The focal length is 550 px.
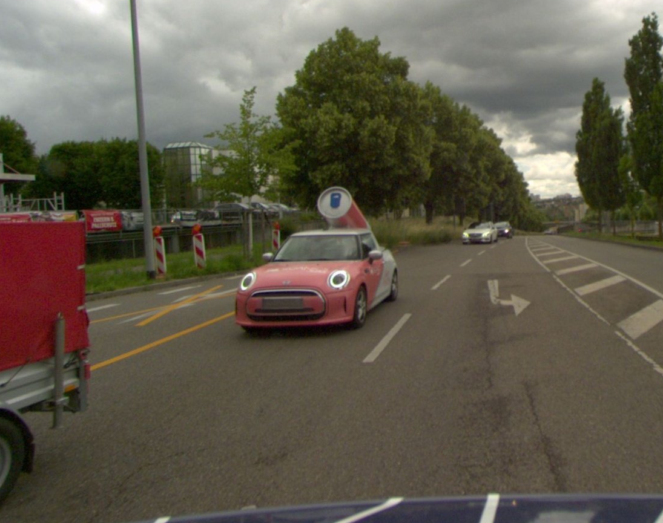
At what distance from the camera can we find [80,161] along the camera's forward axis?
78650 millimetres

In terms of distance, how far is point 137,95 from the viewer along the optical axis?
1593cm

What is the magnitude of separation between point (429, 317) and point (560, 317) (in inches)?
85.3

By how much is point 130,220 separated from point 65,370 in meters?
27.3

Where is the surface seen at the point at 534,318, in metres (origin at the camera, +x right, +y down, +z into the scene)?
(3.25, 0.95, 8.37)

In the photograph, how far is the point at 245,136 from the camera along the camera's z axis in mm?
21012

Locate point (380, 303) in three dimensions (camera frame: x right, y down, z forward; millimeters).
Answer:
(918, 711, 9531)

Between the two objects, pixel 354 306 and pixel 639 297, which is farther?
pixel 639 297

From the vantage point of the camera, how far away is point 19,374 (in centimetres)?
412

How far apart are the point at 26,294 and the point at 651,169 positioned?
25821mm

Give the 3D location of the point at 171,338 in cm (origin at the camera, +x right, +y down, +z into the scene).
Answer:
(-214, 110, 925)

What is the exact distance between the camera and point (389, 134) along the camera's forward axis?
25.3m

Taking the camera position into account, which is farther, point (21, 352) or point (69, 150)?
point (69, 150)

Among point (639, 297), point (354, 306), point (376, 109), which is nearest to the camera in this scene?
point (354, 306)

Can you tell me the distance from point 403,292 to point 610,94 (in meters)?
35.3

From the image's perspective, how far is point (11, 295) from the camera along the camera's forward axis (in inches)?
160

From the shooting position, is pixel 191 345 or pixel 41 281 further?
pixel 191 345

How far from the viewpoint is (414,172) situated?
89.9ft

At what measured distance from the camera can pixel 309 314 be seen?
7.60 metres

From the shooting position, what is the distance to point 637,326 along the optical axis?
282 inches

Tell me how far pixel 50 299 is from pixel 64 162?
8339 centimetres

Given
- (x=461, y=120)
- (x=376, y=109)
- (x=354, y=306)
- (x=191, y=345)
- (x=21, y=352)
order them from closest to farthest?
1. (x=21, y=352)
2. (x=354, y=306)
3. (x=191, y=345)
4. (x=376, y=109)
5. (x=461, y=120)

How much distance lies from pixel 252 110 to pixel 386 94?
978 cm
